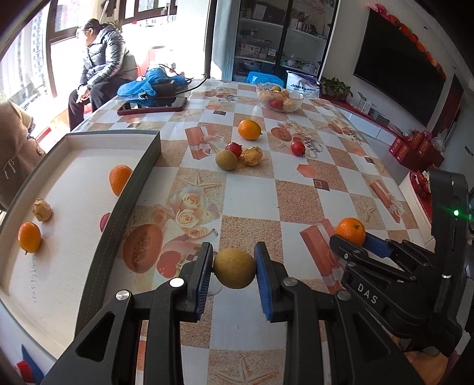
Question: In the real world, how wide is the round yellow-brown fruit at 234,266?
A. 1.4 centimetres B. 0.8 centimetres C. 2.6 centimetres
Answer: C. 2.6 centimetres

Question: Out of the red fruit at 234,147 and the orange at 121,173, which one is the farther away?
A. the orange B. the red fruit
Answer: B. the red fruit

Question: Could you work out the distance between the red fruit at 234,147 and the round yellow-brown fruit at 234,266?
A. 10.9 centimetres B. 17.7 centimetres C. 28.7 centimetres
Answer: B. 17.7 centimetres

